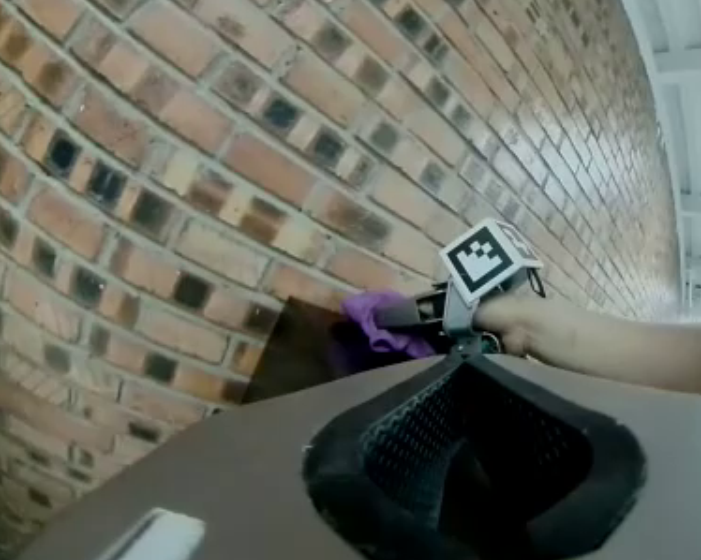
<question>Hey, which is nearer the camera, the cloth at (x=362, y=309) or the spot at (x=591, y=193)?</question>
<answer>The cloth at (x=362, y=309).</answer>
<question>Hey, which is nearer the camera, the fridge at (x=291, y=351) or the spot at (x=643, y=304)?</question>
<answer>The fridge at (x=291, y=351).</answer>
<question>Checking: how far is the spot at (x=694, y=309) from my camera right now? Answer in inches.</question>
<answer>94.7 in.</answer>
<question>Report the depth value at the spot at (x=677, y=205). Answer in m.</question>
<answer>1.246 m.</answer>
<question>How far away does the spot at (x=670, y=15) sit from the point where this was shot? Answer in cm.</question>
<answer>38.9 cm.</answer>
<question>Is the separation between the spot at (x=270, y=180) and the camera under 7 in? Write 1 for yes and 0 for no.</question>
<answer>0</answer>
